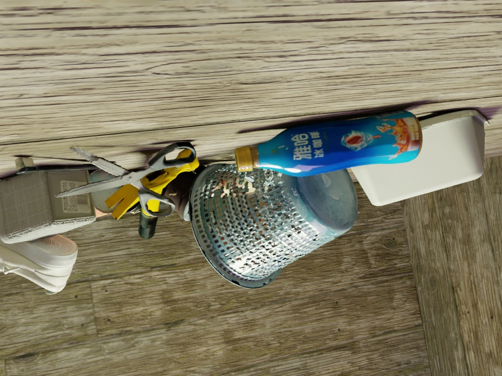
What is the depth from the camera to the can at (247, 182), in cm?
94.0
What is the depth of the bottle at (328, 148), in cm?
58.6
